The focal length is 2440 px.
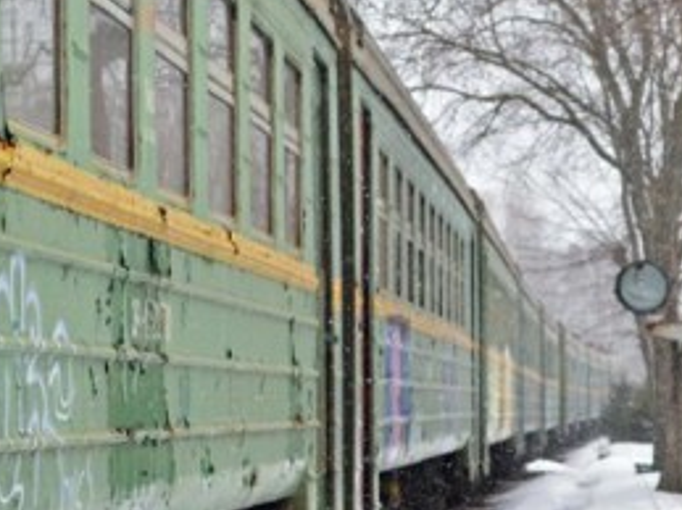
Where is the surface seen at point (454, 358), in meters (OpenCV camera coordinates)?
(0.86, 0.79, 18.60)

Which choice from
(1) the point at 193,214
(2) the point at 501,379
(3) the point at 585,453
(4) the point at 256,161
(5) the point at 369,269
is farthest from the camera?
(3) the point at 585,453

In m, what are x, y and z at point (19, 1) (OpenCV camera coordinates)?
(-0.72, -0.57, 5.49)

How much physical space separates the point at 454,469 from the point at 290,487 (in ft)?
39.8

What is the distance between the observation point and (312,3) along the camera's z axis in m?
10.7

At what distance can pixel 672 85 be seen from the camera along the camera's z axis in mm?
30750

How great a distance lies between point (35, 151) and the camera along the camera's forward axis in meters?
5.49

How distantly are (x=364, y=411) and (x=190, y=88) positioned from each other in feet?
15.2

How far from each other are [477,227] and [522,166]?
456 inches

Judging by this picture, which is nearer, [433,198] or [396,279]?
[396,279]

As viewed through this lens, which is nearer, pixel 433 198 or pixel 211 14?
pixel 211 14

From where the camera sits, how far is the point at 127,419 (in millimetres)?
6367

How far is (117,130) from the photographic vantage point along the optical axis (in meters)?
6.50

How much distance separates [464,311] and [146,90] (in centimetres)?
1351

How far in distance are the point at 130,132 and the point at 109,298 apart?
67cm

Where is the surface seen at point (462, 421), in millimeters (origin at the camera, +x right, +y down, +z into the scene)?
(959, 1323, 19312)

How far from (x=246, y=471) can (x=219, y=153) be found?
3.69 feet

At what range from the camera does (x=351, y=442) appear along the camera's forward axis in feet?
37.8

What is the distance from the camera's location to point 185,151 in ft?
24.7

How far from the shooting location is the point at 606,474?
1604 inches

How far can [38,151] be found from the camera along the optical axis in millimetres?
5519

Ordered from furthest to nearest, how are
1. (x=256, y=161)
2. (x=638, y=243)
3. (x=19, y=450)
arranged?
(x=638, y=243) > (x=256, y=161) > (x=19, y=450)
